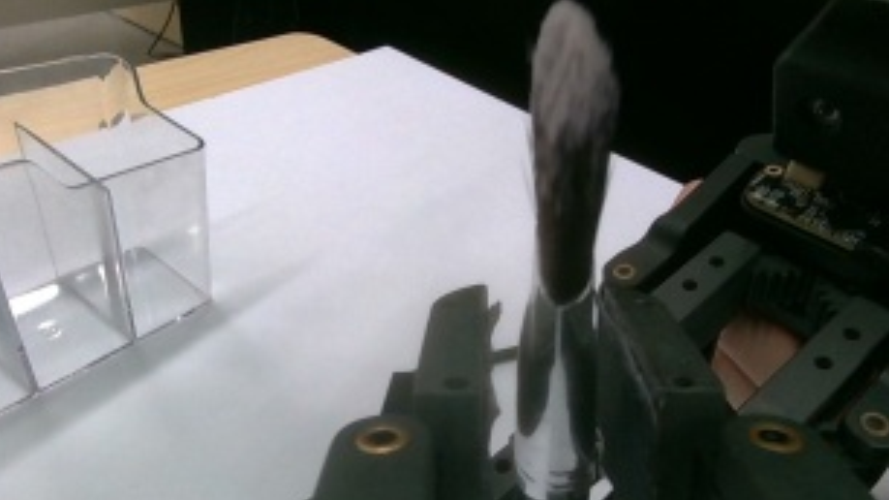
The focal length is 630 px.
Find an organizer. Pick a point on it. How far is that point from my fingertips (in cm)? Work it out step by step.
Where the fingertips would meet: pixel (536, 342), depth ~ 11.4 cm
Organizer: pixel (39, 207), depth ~ 20.4 cm
Ahead = object depth - fingertip depth = 20.4 - 11.4 = 9.0 cm
Right of the fingertips ~ -15.4 cm
Down from the fingertips ~ -3.8 cm
Total distance = sqrt(ahead**2 + right**2 + down**2) = sqrt(9.0**2 + (-15.4)**2 + (-3.8)**2) = 18.2 cm
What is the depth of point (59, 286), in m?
0.23
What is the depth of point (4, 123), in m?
0.23
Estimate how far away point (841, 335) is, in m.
0.13
